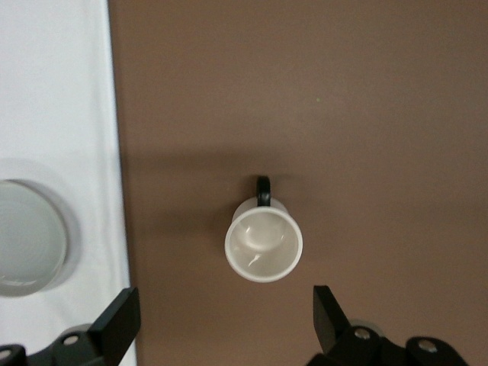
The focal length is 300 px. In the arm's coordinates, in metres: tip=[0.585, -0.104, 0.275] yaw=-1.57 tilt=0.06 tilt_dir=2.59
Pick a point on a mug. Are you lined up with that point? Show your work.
Mug: pixel (264, 244)
Where the gripper would land: (242, 193)
Offset right in the image ~ 0.032 m
Offset up in the image ~ -0.076 m
Image right, in the arm's axes = (cos(yaw), sin(yaw)) = (cos(-1.57), sin(-1.57)) = (0.001, -1.000)
Image up, in the arm's axes = (-sin(yaw), cos(yaw)) = (1.000, 0.001)
Move = offset right * image right + offset up * image up = 0.032 * (0.001, -1.000) + (-0.076) * (1.000, 0.001) = (-0.076, -0.032) m
Goal = tip + move = (0.585, -0.104) + (-0.076, -0.032) = (0.509, -0.136) m
Distance to move = sqrt((-0.076)**2 + (-0.032)**2) = 0.082 m
Lined up (within 0.02 m)? 0.082 >= 0.02, so no
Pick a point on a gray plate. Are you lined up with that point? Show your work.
Gray plate: pixel (27, 238)
Where the gripper would land: (242, 193)
Offset right in the image ~ -0.332 m
Offset up in the image ~ -0.067 m
Image right, in the arm's axes = (cos(yaw), sin(yaw)) = (cos(-1.57), sin(-1.57)) = (0.001, -1.000)
Image up, in the arm's axes = (-sin(yaw), cos(yaw)) = (1.000, 0.001)
Move = offset right * image right + offset up * image up = -0.332 * (0.001, -1.000) + (-0.067) * (1.000, 0.001) = (-0.067, 0.332) m
Goal = tip + move = (0.585, -0.104) + (-0.067, 0.332) = (0.518, 0.228) m
Distance to move = sqrt((-0.067)**2 + 0.332**2) = 0.339 m
Lined up (within 0.02 m)? 0.339 >= 0.02, so no
